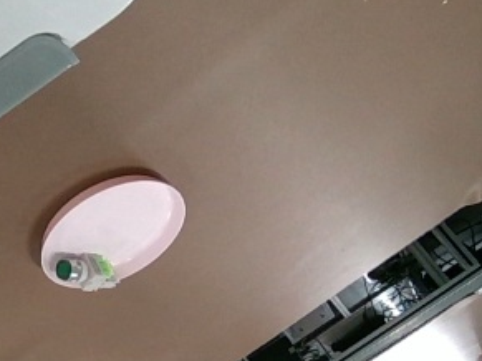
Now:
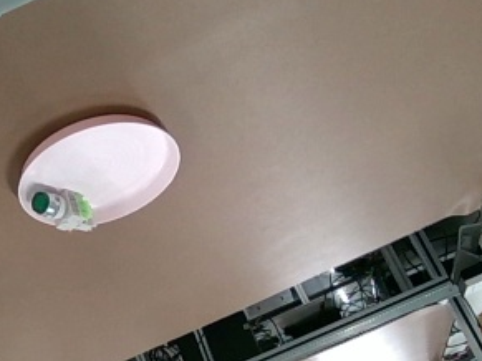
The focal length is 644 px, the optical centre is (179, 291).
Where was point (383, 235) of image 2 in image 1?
[401, 238]
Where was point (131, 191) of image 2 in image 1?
[146, 243]
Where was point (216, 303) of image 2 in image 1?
[253, 332]
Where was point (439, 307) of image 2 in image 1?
[477, 296]
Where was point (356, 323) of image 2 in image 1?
[398, 327]
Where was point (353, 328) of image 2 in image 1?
[396, 333]
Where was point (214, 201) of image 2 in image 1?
[227, 237]
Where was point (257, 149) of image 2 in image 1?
[257, 182]
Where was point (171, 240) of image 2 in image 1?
[194, 281]
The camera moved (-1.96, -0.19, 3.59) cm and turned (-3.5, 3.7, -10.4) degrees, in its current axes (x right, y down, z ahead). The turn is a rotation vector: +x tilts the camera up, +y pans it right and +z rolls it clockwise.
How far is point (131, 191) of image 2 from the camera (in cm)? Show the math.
Same point in image 1: (146, 243)
Lens distortion: small
With the camera's turn undone = (146, 243) rotated by (3.5, -3.7, 10.4) degrees = (117, 194)
Disparity in x = 117 - 131 = -14 px
Pixels from centre = 117 - 179 = -62 px
Depth = (focal length × move right - pixels from centre × move ahead) / disparity = (644 × (-1.96) - (-62) × 3.59) / (-14) = (-1262.24 - (-222.58)) / (-14) = -1039.66 / (-14) = 74.3 cm
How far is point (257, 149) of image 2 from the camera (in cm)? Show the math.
Same point in image 1: (257, 182)
Lens distortion: small
With the camera's turn undone = (257, 182) rotated by (3.5, -3.7, 10.4) degrees = (238, 154)
Disparity in x = 238 - 257 = -19 px
Pixels from centre = 238 - 179 = 59 px
Depth = (focal length × move right - pixels from centre × move ahead) / disparity = (644 × (-1.96) - 59 × 3.59) / (-19) = (-1262.24 - 211.81) / (-19) = -1474.05 / (-19) = 77.6 cm
